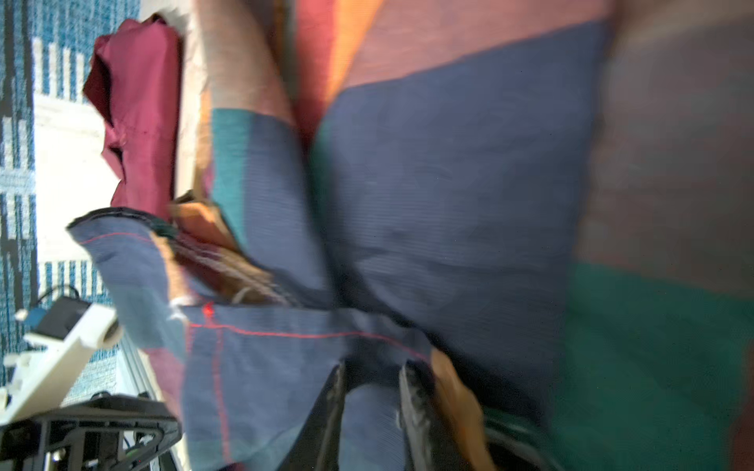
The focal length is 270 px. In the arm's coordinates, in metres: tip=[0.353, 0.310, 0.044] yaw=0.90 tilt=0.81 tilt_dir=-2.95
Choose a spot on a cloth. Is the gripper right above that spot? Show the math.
Cloth: pixel (132, 87)
Going straight down, the gripper lands at: (370, 384)
Offset right in the picture: about -0.307 m
Offset up in the picture: about 0.200 m
Picture right, in the arm's axes = (cos(yaw), sin(yaw)) = (cos(0.90), sin(0.90)) = (0.622, 0.783)
Picture up, in the arm's axes = (-sin(yaw), cos(yaw)) = (-0.783, 0.622)
Move = offset right * picture right + offset up * picture up = -0.307 * (0.622, 0.783) + 0.200 * (-0.783, 0.622) = (-0.348, -0.116) m
Target = tip + move = (0.353, 0.310) + (-0.348, -0.116) = (0.005, 0.194) m
Distance to move = sqrt((-0.348)^2 + (-0.116)^2) = 0.367 m
Lined up (within 0.02 m)? 0.367 >= 0.02, so no
